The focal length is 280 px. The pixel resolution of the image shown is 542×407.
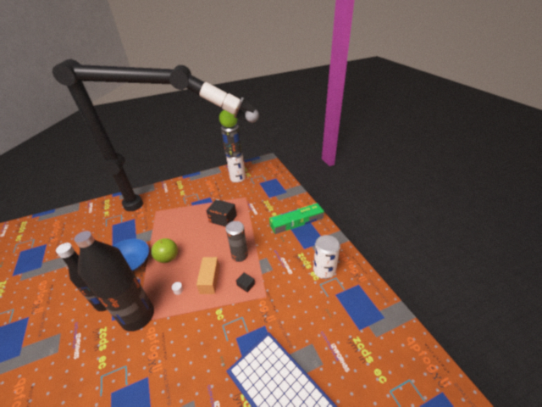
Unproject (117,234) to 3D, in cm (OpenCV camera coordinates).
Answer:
(-54.4, 10.9, 100.0)

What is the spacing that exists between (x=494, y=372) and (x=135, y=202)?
1.873 metres

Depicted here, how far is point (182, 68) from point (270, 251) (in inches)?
24.30

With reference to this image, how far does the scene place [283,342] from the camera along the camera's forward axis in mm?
692

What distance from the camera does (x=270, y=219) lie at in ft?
3.188

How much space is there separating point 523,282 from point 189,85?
2.232 meters

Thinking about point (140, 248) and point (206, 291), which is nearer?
point (206, 291)

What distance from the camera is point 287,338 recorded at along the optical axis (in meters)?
0.700

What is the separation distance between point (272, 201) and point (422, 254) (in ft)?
4.654

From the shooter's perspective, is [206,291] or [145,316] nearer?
[145,316]

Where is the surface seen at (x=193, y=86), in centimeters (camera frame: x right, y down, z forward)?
(-23.2, -34.8, 84.4)

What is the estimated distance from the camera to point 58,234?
3.320 feet

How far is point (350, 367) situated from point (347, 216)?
1.734m

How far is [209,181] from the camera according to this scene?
121.9 centimetres

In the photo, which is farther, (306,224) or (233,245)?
(306,224)

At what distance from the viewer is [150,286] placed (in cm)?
82.9

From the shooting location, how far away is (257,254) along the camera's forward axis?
2.958ft

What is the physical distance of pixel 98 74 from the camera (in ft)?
2.590

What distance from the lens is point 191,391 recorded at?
0.622 meters

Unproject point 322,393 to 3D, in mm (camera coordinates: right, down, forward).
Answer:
(108, 400, 597)

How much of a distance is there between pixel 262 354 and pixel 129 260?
0.522 m
